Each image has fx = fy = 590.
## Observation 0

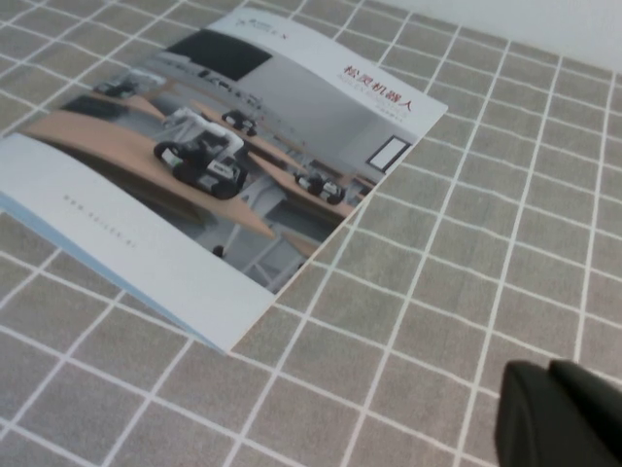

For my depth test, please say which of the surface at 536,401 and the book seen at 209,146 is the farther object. The book seen at 209,146
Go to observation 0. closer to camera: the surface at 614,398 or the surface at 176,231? The surface at 614,398
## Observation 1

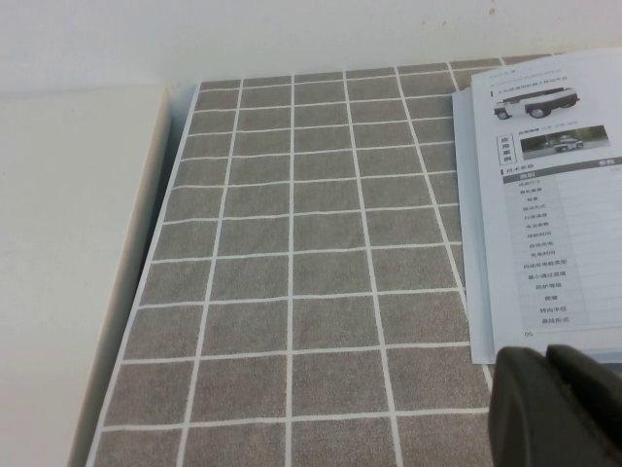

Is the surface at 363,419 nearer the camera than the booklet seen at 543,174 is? Yep
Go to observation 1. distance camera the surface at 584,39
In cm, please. 58 centimetres
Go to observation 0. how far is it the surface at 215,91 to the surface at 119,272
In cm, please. 17 centimetres
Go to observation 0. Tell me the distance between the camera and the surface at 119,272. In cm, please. 32 centimetres
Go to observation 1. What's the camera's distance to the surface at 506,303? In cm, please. 32 centimetres
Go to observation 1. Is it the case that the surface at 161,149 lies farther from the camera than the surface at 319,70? Nope
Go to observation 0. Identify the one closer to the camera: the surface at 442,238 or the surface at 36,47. The surface at 442,238
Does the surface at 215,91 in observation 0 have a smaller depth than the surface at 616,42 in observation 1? Yep
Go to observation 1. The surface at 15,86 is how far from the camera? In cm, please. 58 centimetres
